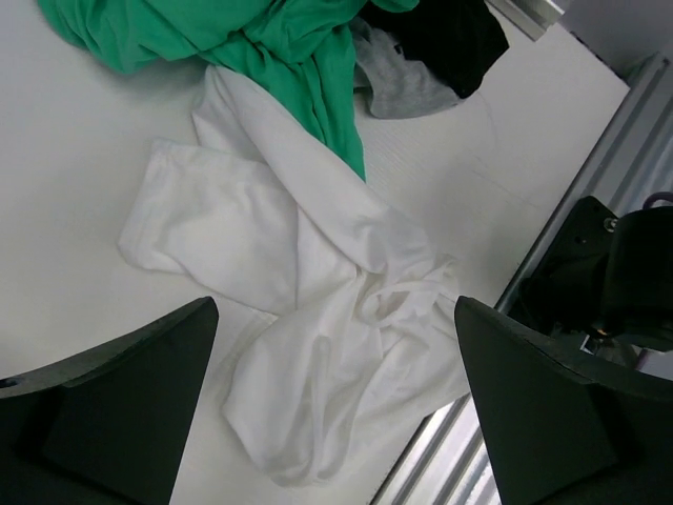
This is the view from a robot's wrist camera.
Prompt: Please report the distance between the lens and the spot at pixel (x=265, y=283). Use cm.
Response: ~32.1cm.

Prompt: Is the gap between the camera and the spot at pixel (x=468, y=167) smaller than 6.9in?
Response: No.

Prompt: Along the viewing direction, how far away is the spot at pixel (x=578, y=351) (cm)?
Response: ~9.5cm.

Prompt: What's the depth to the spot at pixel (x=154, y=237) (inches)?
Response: ~12.2in.

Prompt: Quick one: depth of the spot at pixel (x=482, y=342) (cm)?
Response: ~12.6cm.

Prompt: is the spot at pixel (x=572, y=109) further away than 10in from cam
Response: Yes.

